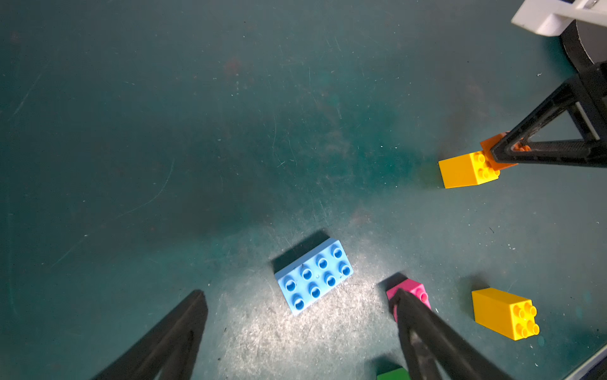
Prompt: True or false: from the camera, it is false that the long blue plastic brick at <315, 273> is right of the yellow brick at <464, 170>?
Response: true

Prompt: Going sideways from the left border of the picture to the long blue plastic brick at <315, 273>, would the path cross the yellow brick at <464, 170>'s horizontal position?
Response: no

